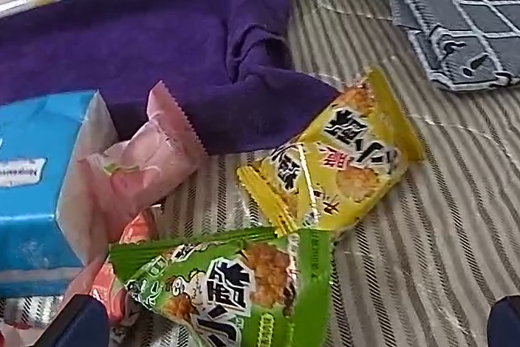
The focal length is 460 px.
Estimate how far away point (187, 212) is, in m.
0.221
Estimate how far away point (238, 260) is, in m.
0.132
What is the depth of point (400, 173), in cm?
21.1
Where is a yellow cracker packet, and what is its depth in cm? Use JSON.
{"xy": [320, 180], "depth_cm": 19.3}
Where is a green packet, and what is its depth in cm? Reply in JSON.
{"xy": [251, 294], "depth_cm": 13.1}
